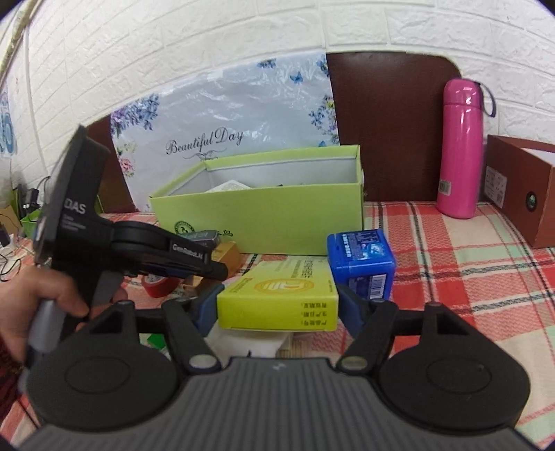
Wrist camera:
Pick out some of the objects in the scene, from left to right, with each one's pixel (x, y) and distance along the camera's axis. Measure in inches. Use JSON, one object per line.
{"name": "red tape roll", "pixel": [156, 286], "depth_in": 10.8}
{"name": "brown cardboard box", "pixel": [228, 253], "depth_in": 11.4}
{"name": "white plastic packet", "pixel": [280, 102], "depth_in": 14.7}
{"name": "light green cardboard box", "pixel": [288, 201], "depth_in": 10.7}
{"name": "blue plastic container", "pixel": [364, 261], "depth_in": 8.1}
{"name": "pink bottle", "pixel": [462, 162], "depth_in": 10.9}

